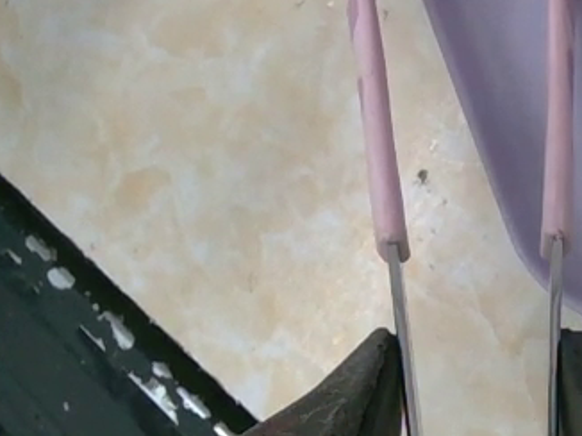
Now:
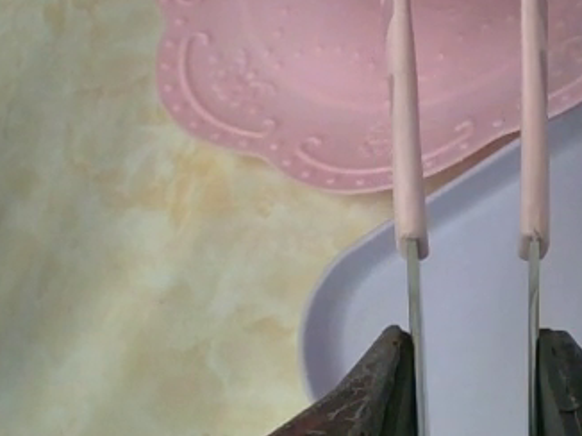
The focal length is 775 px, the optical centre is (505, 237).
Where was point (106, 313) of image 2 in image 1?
out of view
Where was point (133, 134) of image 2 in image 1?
out of view
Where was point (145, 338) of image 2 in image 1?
out of view
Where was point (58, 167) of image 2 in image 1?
out of view
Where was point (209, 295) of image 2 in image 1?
out of view
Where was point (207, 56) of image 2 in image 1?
out of view
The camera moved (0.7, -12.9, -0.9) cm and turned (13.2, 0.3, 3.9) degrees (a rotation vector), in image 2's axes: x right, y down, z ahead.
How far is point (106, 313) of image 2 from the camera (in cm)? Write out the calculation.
Same point in image 1: out of view, so can't triangulate
Depth by eye ≈ 31.6 cm
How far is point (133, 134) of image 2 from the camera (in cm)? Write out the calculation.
Same point in image 1: out of view, so can't triangulate
Depth by eye ≈ 34.0 cm
